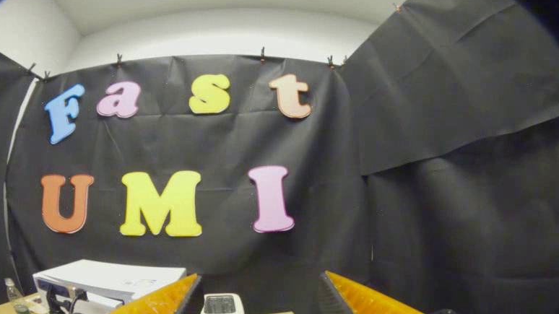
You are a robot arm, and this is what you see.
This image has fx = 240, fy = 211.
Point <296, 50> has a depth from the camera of 1.450 m.
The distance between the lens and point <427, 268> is 0.561 m.
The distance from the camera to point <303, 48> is 1.516 m.
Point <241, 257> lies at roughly 0.794 m from the camera.
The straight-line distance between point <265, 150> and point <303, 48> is 1.047 m.
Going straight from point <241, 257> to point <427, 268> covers 0.684 m.
